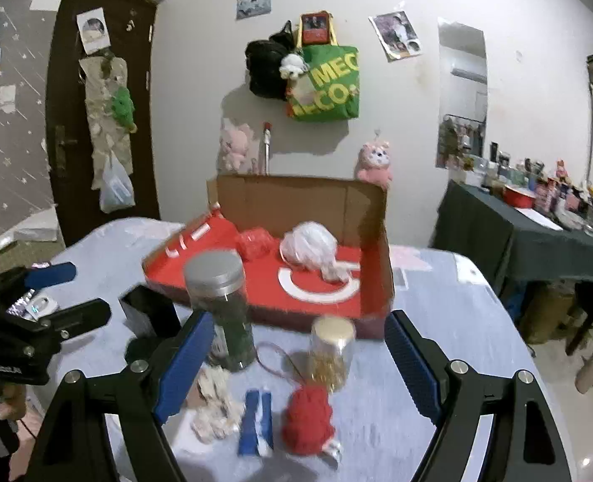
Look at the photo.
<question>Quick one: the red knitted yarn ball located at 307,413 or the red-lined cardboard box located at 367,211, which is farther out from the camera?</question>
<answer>the red-lined cardboard box</answer>
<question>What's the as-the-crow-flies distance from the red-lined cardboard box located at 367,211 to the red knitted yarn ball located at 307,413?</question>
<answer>388 millimeters</answer>
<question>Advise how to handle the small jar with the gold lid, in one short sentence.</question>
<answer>Grip it gently around the body and keep it upright so that it doesn't slip or spill.</answer>
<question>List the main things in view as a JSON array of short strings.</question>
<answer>["open cardboard box with red inside", "large jar with grey lid", "small jar with gold lid", "red yarn bundle", "blue and white packet", "crumpled paper", "white plastic bag", "green and yellow tote bag", "black bag", "pink plush toys", "wall mirror", "dark door", "table"]</answer>
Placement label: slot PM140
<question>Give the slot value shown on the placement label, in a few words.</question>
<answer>PM140</answer>
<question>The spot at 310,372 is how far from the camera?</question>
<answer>236 millimeters</answer>
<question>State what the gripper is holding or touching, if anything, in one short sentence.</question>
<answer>The gripper in the foreground is open and isn't holding anything.</answer>
